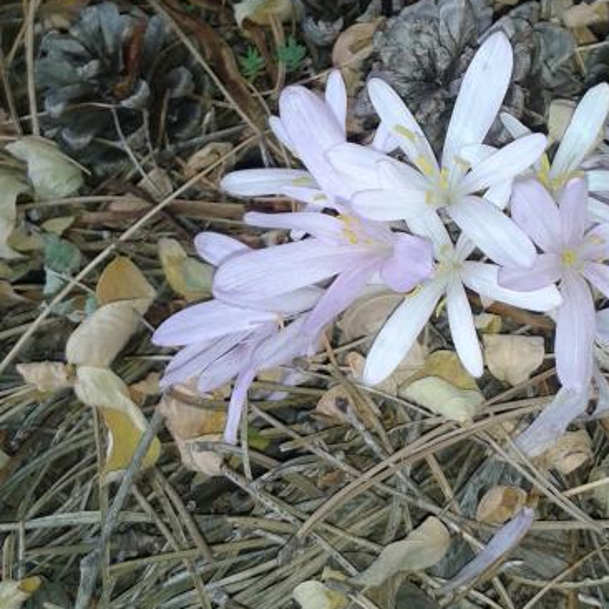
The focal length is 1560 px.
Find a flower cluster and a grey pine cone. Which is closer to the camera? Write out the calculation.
Flower cluster: pixel (458, 251), depth ≈ 40.4 cm
Grey pine cone: pixel (116, 87), depth ≈ 51.2 cm
Comparison: 40.4 < 51.2
Closer: flower cluster
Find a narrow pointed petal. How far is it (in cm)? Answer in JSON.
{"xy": [480, 97], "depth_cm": 41.1}
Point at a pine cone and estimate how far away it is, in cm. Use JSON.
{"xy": [450, 50], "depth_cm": 47.2}
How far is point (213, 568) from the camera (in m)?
0.456
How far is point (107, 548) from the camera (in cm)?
45.6
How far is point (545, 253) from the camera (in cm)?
39.4
